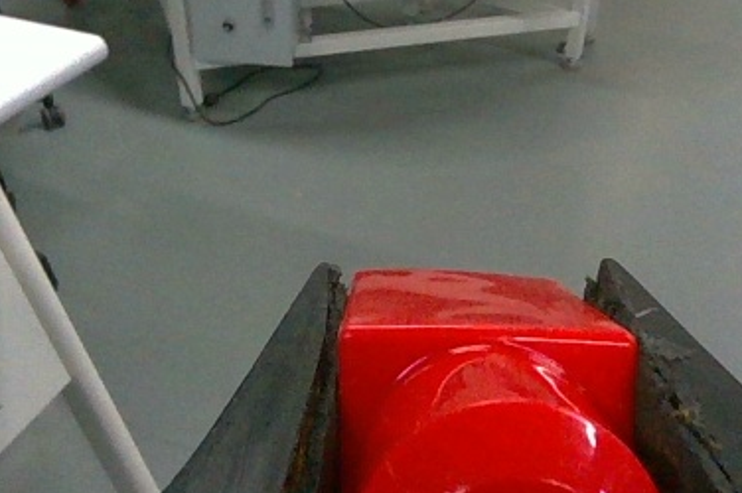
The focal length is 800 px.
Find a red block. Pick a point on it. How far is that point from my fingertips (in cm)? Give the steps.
Where the fingertips would meet: at (456, 312), depth ≈ 10.1 cm
Red block: at (504, 440), depth ≈ 6.4 cm
Ahead = object depth - fingertip depth = 6.4 - 10.1 = -3.7 cm
Right of the fingertips ≈ 0.1 cm
Down from the fingertips ≈ 0.2 cm
Total distance = sqrt(ahead^2 + right^2 + down^2) = sqrt((-3.7)^2 + 0.1^2 + 0.2^2) = 3.7 cm
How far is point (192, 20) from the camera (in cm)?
194.4
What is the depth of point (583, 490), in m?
0.061
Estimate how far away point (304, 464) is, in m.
0.071
